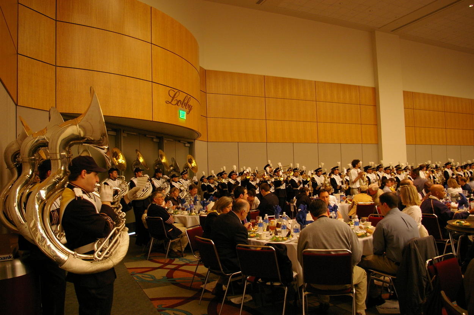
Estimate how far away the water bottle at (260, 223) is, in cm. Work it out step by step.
Endpoints: (260, 216), (260, 232)
Real size ≈ 21.7 cm
Size in the image = 232 - 216 = 16 px
Focal length ≈ 360 px
Distance = focal length * real size / size in the image = 360 * 21.7 / 16 = 488.2 cm
